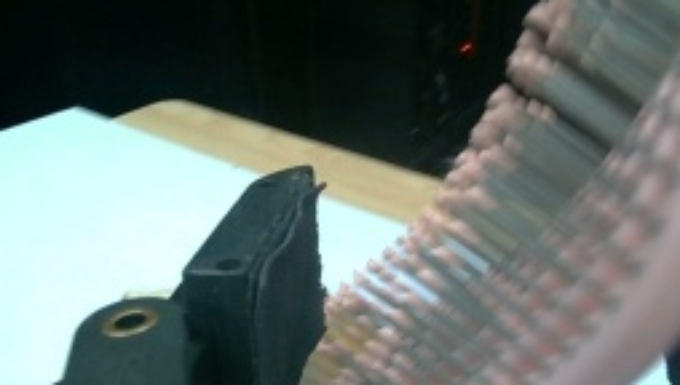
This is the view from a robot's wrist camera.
range delta the point at (x=285, y=49) minus the point at (x=392, y=185): 0.95m
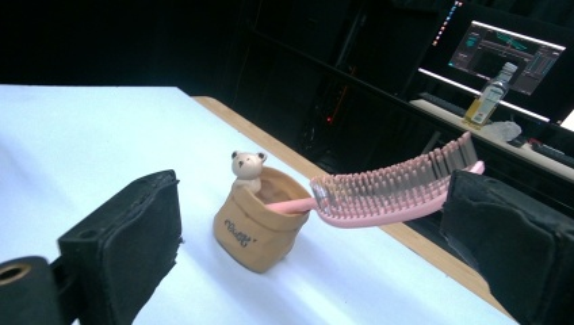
range delta the holder at pixel (x=255, y=226) minus the brush at pixel (x=395, y=190): 0.07m
